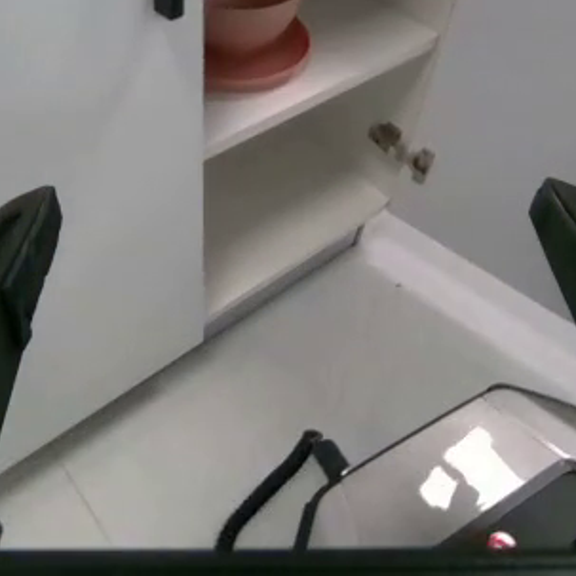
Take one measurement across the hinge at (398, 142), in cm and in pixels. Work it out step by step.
Real size: about 9.8 cm
Edge pixels: (378, 124), (428, 170)
Apparent size = sqrt((428 - 378)^2 + (170 - 124)^2) = 68 px
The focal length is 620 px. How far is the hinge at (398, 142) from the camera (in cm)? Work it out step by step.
Distance from the camera = focal length * real size / apparent size = 620 * 9.8 / 68 = 89.4 cm
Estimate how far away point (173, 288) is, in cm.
65.8
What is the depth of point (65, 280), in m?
0.533
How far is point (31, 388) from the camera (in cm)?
59.6
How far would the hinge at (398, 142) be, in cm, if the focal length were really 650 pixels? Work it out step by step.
Distance from the camera = focal length * real size / apparent size = 650 * 9.8 / 68 = 93.7 cm
